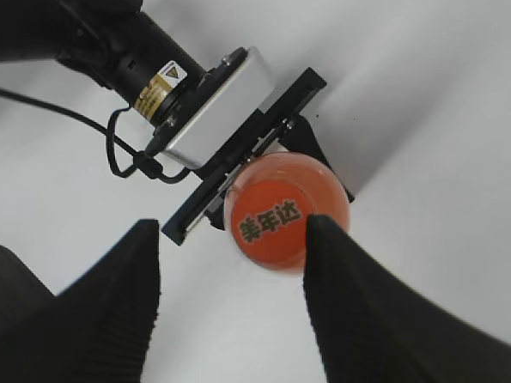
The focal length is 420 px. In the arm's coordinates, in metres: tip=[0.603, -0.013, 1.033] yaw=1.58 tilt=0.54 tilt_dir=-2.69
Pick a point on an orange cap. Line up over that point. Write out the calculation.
Orange cap: pixel (266, 220)
Where the gripper would land: (263, 232)
Gap right in the picture ≈ 0.001 m
Gap up in the picture ≈ 0.004 m
Picture right, in the arm's axes = (cos(yaw), sin(yaw)) = (cos(1.58), sin(1.58)) = (-0.009, 1.000)
Picture up, in the arm's axes = (-sin(yaw), cos(yaw)) = (-1.000, -0.009)
Move = gap right × picture right + gap up × picture up = 0.001 × (-0.009, 1.000) + 0.004 × (-1.000, -0.009) = (-0.004, 0.001) m
Goal = tip + move = (0.603, -0.013) + (-0.004, 0.001) = (0.599, -0.012) m
Distance to move = √((-0.004)² + 0.001²) = 0.004 m
Lined up before moving (within 0.02 m)? 0.004 < 0.02, so yes
